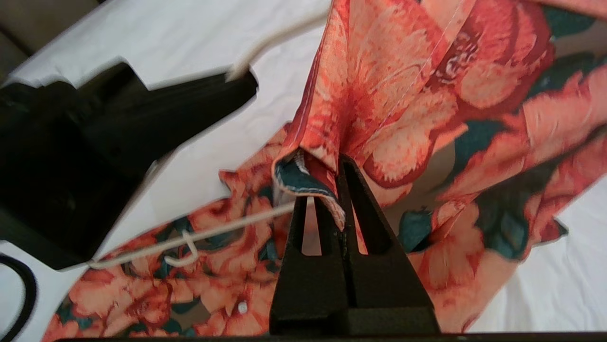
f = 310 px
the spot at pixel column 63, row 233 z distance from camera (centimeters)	13
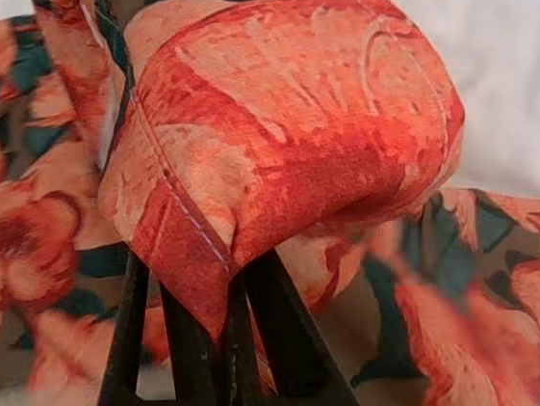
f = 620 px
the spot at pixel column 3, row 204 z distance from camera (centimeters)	38
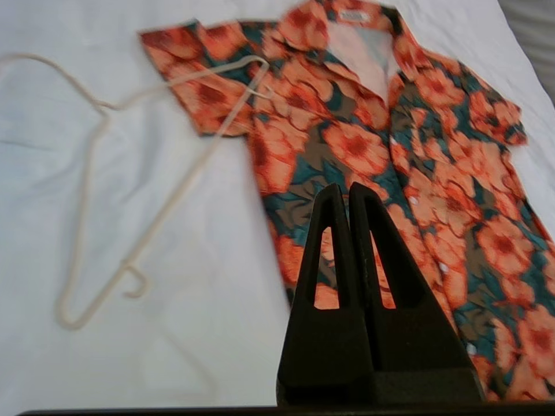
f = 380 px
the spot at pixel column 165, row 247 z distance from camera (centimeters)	38
